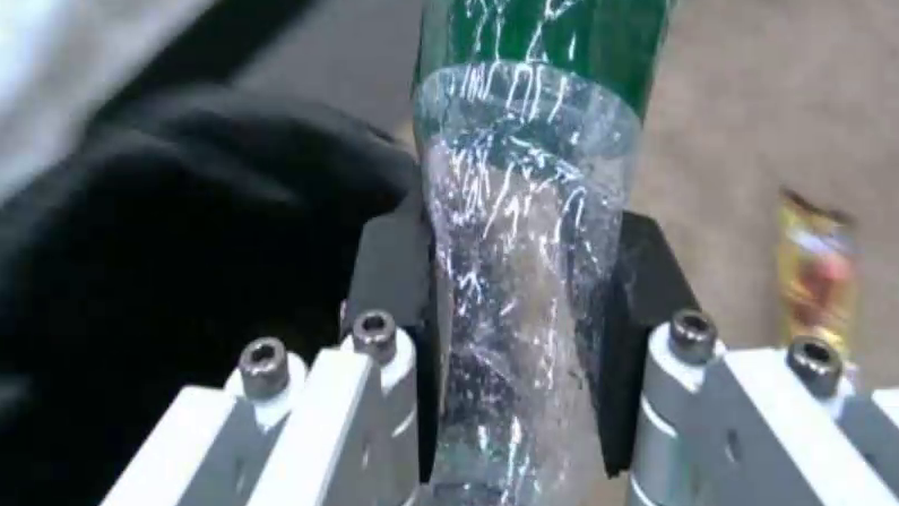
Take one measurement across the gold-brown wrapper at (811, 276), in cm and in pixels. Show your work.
Actual size ≈ 8.0 cm
Edges: (779, 276), (855, 276)
Size in the image = 855 - 779 = 76 px
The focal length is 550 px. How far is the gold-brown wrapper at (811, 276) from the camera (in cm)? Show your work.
Distance from the camera = focal length × actual size / size in the image = 550 × 8.0 / 76 = 57.9 cm
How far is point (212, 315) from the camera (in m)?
0.295
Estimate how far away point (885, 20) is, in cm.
79.3
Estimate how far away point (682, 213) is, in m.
0.679
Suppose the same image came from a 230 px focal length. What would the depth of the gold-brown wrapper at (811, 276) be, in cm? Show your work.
Distance from the camera = focal length × actual size / size in the image = 230 × 8.0 / 76 = 24.2 cm
